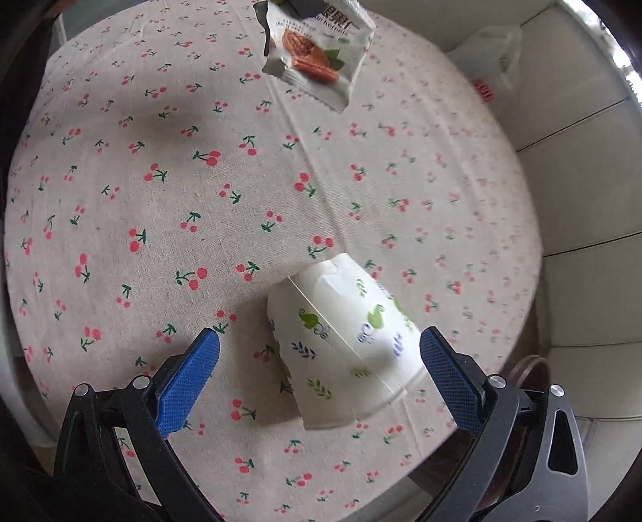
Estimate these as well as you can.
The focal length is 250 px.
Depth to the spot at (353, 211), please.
16.5 centimeters
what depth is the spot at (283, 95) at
16.2 centimeters
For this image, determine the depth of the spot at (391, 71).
22.0 centimeters
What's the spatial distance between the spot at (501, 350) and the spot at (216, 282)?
29.2 centimeters
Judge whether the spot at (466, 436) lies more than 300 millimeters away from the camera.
no
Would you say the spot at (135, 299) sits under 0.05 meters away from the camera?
no
